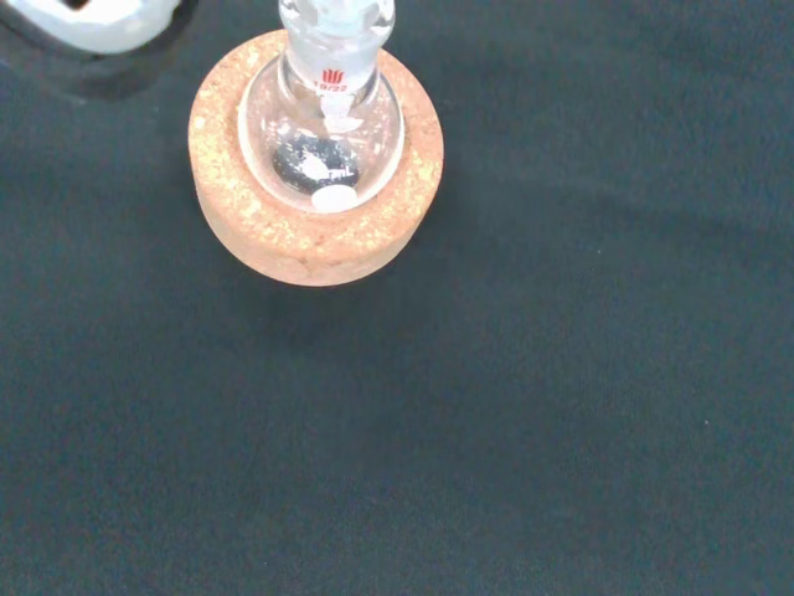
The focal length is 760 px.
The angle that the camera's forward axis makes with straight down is 19 deg.
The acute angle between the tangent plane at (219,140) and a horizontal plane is 11 deg.
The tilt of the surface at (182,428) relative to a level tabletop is 0 deg.
